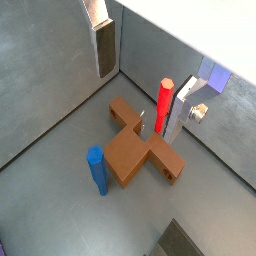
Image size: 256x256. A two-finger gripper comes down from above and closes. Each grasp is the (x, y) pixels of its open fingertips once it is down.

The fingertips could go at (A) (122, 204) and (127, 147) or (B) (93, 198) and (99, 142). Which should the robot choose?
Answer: B

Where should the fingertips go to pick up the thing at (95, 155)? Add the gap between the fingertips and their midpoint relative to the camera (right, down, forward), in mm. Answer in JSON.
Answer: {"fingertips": [[83, 175], [112, 161]], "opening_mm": 44, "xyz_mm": [-40, 43, 232]}

